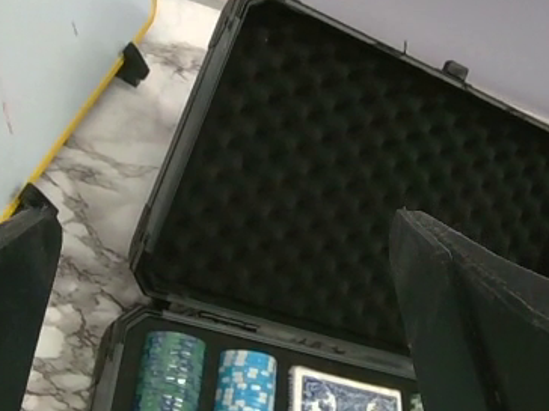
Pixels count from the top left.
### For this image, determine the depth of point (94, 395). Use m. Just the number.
0.365

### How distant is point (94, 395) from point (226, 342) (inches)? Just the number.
3.5

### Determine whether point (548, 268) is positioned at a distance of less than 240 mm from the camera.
No.

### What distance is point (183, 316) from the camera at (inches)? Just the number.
15.3

